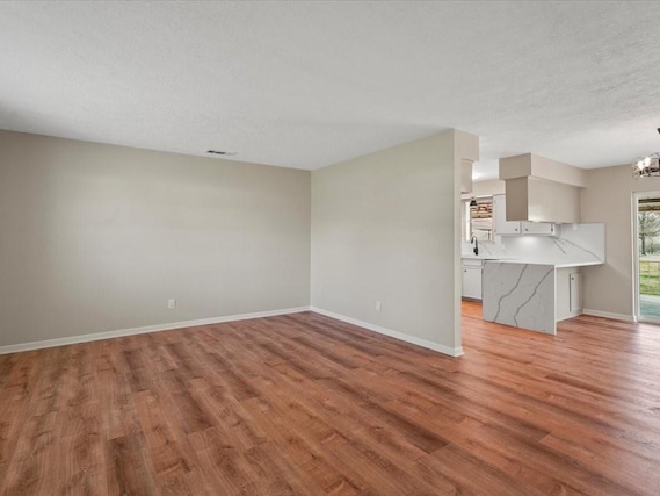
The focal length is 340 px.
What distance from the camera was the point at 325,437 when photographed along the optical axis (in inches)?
87.5

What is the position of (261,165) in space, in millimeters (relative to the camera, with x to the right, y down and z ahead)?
(-1175, -1404, 5717)

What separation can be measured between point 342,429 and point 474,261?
19.1ft

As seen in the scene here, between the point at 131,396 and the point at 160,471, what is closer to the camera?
the point at 160,471

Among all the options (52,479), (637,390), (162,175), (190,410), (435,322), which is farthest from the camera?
(162,175)

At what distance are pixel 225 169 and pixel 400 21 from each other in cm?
398

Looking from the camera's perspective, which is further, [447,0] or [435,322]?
[435,322]

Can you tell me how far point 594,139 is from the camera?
4.31 m

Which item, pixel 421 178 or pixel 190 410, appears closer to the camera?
pixel 190 410

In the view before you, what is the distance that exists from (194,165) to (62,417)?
12.0ft

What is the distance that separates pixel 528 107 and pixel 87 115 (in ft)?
14.3

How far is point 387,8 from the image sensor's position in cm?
184

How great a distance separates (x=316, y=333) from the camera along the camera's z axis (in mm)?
4707

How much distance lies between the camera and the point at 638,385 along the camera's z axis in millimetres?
3152

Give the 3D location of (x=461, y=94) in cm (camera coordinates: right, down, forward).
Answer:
(113, -133, 296)

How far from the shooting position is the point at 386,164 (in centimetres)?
473

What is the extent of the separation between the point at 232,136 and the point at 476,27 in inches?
117

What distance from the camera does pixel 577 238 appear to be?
628 centimetres

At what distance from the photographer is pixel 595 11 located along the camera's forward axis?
1885 mm

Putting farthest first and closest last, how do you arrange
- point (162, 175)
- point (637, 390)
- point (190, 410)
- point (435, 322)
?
point (162, 175) > point (435, 322) > point (637, 390) > point (190, 410)

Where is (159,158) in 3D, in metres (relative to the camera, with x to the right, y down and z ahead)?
(-2.46, -1.29, 4.78)

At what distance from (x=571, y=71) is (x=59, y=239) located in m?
5.51

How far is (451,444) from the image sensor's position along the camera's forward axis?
7.08ft
